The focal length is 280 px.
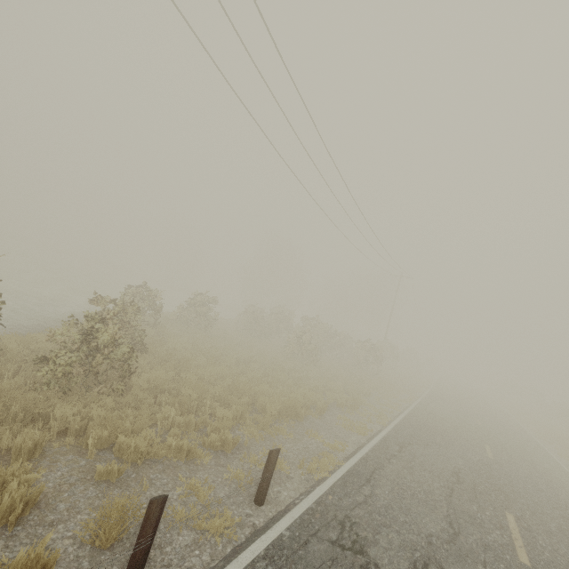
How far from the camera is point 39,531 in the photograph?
11.7 ft

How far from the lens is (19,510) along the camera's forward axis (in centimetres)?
346

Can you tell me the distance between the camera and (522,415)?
32.1 metres

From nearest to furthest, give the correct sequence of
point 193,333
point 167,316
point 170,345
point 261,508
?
point 261,508 < point 170,345 < point 193,333 < point 167,316

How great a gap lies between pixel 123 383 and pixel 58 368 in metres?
1.54

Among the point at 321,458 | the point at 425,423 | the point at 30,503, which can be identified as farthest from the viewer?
the point at 425,423

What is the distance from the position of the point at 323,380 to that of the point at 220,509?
1168cm

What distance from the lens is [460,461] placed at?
33.1 ft

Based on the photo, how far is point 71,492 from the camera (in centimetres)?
425

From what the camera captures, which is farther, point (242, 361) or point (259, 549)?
point (242, 361)

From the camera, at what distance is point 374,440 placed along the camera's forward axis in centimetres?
983

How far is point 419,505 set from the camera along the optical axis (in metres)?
6.45

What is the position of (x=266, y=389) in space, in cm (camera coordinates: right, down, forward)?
(-70, 403, 1089)

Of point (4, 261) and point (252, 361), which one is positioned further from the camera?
point (4, 261)

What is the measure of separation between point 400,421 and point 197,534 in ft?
37.6

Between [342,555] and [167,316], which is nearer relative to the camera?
[342,555]

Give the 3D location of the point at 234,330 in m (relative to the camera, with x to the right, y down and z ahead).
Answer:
(-4.33, 3.95, 24.55)

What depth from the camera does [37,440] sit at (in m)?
4.77
